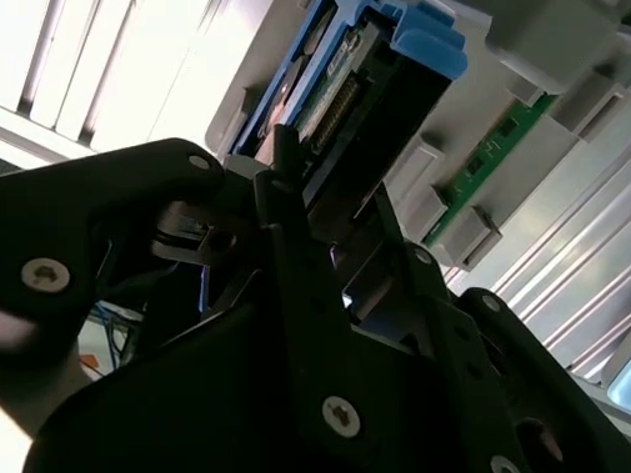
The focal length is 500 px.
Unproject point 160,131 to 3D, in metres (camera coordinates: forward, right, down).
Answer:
(0.308, -0.099, -0.067)

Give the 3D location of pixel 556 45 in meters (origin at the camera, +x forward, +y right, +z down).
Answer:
(0.151, 0.073, -0.058)

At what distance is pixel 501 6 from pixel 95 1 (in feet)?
0.718

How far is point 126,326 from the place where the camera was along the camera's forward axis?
4.102 ft

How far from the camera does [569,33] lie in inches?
5.88

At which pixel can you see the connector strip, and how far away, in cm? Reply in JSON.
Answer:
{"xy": [329, 105], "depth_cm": 13.8}

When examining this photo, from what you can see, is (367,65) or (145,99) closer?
(367,65)

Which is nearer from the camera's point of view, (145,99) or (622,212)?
(145,99)

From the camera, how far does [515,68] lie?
0.157 meters

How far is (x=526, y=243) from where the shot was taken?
36.9 cm

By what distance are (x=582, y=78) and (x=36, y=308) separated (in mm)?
320

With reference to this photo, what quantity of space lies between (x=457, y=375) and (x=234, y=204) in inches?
2.27

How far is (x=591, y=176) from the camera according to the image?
1.122 feet

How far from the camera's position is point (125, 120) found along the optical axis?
302mm

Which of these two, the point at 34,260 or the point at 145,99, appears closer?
the point at 34,260

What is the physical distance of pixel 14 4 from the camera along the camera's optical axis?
261 mm

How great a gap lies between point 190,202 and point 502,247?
313 mm

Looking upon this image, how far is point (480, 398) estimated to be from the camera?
0.273 feet
